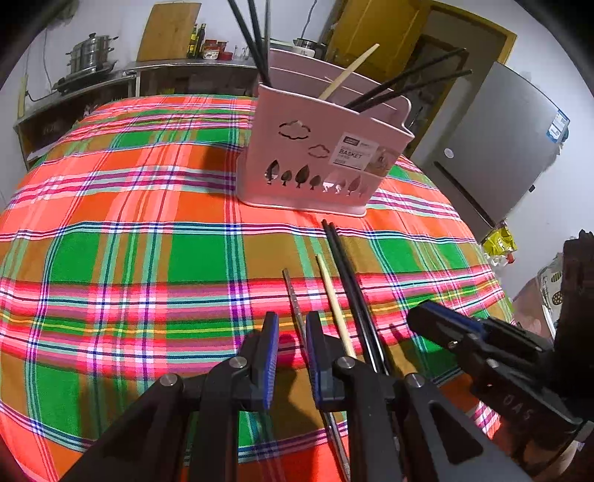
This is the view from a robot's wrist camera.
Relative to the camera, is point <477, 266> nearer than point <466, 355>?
no
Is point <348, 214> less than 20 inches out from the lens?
yes
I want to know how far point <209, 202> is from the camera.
The depth is 7.4 inches.
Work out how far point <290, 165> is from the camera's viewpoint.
It's about 7.2 inches away.
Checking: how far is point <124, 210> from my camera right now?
I'd say 6.0 inches.
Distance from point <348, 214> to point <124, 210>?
My estimate is 8.7 inches.
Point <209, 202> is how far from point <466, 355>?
About 8.8 inches, straight-line.
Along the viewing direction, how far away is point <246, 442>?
About 3.7 inches from the camera.
